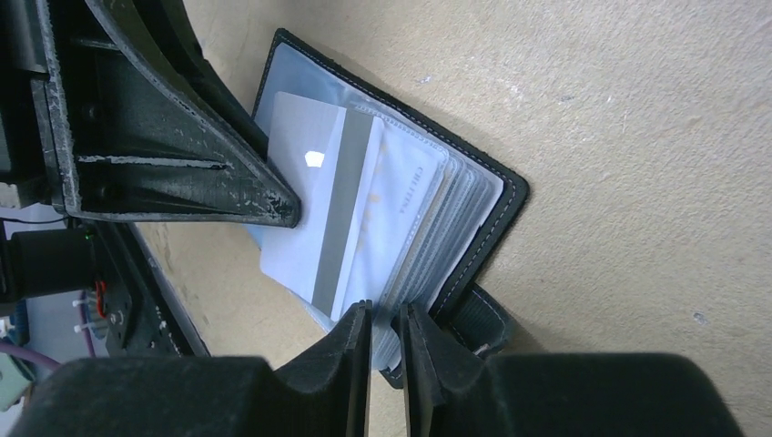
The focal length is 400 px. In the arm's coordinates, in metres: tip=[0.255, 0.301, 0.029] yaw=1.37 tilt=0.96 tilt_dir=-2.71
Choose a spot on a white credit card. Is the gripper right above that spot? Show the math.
White credit card: pixel (325, 137)
Spot straight below the gripper: (391, 318)
Error right in the image ≈ -0.027 m
Error up in the image ≈ 0.070 m
Image right, in the arm's axes = (cos(yaw), sin(yaw)) = (cos(1.37), sin(1.37)) = (0.199, 0.980)
Image up, in the arm's axes = (-sin(yaw), cos(yaw)) = (-0.980, 0.199)
Move = error right * image right + error up * image up = -0.027 * (0.199, 0.980) + 0.070 * (-0.980, 0.199) = (-0.074, -0.013) m
New position = tip + move = (0.255, 0.301) + (-0.074, -0.013) = (0.181, 0.288) m
Length of the move = sqrt((-0.074)^2 + (-0.013)^2) = 0.075 m
Lined up (within 0.02 m)? 0.075 >= 0.02, so no
